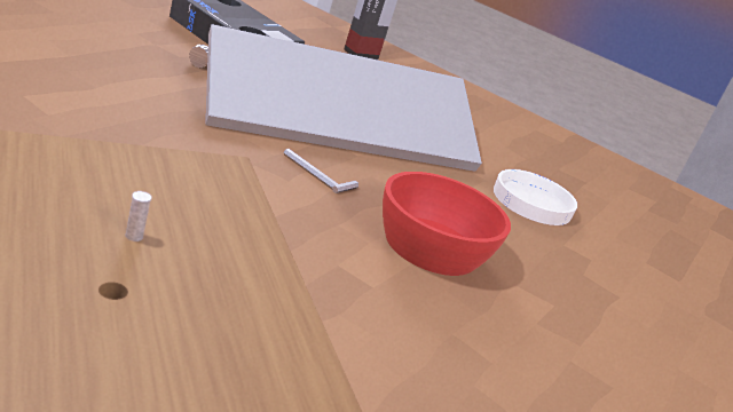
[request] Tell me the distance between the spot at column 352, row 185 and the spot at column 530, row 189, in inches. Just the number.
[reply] 5.2
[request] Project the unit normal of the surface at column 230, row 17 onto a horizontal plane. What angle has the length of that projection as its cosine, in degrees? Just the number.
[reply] 90
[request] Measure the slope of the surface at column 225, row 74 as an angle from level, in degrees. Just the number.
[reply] 25
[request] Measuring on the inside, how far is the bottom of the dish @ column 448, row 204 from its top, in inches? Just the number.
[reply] 0.9
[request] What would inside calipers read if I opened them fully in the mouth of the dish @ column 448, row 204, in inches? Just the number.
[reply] 2.3
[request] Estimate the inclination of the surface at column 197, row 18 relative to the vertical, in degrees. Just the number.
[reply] 0
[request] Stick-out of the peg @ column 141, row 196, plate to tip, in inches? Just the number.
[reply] 0.6
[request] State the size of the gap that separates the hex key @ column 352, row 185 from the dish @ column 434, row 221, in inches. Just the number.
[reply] 1.1
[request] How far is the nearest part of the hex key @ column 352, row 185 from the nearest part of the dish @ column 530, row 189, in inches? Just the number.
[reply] 3.7
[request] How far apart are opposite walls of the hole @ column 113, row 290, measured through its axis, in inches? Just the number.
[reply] 0.3
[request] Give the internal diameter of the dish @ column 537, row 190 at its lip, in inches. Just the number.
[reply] 1.9
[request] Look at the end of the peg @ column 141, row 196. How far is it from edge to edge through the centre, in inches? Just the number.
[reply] 0.2
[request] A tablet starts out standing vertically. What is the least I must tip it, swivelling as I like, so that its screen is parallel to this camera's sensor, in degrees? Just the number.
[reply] 27
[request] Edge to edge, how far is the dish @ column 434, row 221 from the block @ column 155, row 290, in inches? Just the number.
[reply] 3.0
